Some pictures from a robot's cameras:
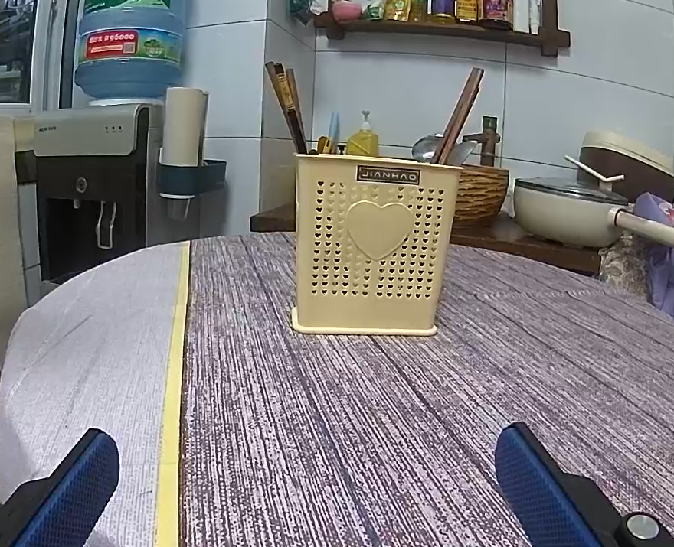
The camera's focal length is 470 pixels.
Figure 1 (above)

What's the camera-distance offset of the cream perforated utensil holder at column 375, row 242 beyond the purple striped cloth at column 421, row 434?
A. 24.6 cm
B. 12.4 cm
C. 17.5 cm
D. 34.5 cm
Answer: B
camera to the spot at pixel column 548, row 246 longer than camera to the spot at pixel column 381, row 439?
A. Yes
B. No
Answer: A
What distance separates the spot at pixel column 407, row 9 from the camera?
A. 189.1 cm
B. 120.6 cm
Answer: B
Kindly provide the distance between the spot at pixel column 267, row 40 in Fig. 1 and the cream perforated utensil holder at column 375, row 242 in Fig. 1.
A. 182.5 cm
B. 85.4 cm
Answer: B
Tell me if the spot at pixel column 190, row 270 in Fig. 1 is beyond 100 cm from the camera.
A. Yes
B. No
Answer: B
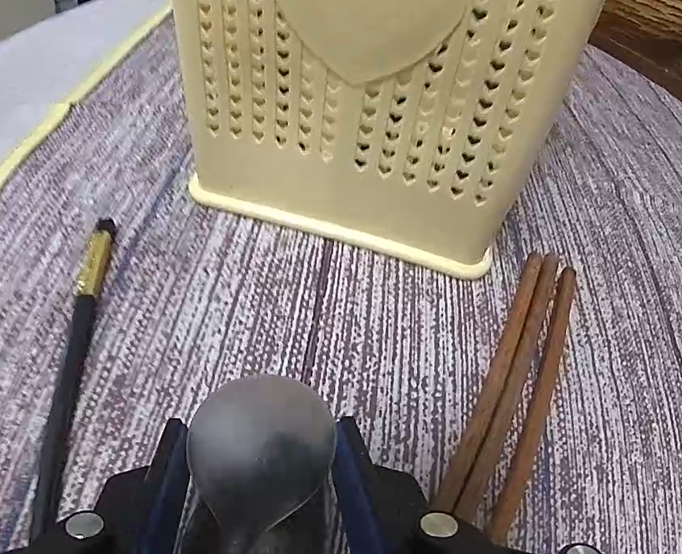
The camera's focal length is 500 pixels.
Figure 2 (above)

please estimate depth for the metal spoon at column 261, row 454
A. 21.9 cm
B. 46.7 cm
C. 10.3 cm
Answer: C
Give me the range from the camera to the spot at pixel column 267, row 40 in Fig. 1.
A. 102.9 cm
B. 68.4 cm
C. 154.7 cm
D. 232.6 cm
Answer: A
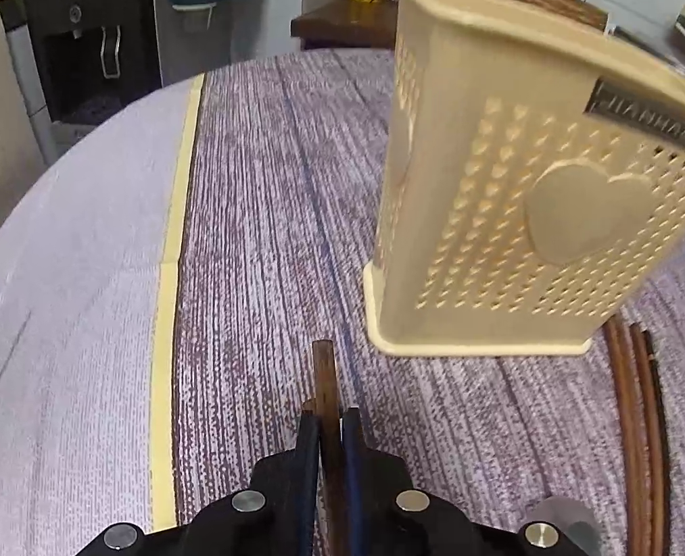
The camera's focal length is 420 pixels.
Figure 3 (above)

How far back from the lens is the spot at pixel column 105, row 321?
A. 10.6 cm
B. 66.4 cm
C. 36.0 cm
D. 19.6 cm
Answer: D
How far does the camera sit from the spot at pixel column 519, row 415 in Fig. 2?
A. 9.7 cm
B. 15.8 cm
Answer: B
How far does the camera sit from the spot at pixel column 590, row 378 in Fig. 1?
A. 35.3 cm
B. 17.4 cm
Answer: A
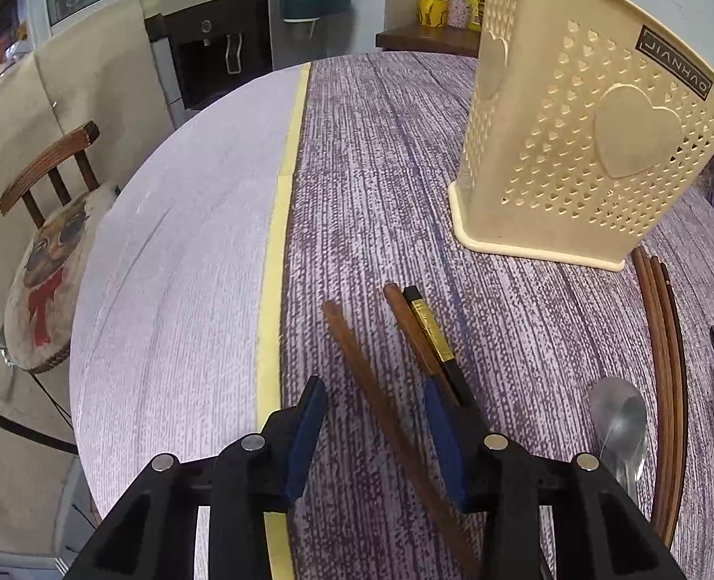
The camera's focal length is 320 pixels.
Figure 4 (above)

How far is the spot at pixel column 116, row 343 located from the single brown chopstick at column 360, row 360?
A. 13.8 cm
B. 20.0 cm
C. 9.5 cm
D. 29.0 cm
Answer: A
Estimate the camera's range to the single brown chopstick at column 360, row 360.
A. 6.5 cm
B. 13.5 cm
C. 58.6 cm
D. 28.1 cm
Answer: B
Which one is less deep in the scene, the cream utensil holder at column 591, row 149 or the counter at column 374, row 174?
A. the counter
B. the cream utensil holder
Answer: B
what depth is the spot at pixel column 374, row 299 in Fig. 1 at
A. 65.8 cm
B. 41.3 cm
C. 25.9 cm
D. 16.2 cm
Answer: B
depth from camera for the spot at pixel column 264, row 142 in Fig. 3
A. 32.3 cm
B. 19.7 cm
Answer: A
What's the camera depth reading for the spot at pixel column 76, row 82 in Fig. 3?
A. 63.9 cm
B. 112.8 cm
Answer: A
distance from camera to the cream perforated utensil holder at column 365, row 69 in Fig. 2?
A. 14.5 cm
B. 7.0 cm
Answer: A
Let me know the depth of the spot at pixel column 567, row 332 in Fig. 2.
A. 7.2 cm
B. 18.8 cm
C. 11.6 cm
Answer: B
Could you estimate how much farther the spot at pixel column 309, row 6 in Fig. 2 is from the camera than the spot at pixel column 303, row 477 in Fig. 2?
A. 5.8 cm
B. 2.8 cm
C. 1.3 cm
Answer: B
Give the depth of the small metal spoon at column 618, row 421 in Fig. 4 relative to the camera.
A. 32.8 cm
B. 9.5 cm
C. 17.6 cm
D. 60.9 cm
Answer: B
